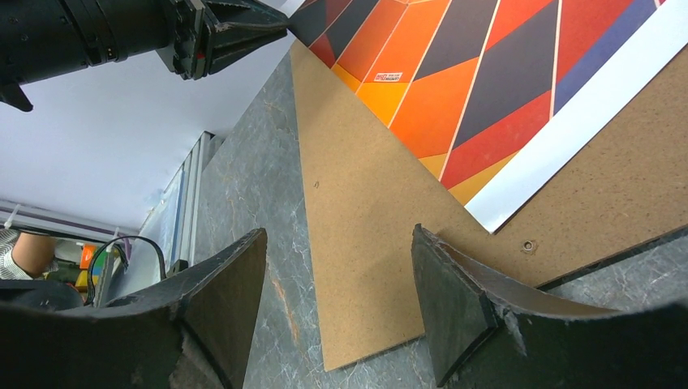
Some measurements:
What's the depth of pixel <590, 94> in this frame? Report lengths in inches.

The depth at pixel <590, 94> is 4.8 inches.

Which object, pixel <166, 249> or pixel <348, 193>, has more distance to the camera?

Of pixel <166, 249> and pixel <348, 193>, the more distant from the viewpoint is pixel <166, 249>.

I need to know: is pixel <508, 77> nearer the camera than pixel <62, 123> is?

yes

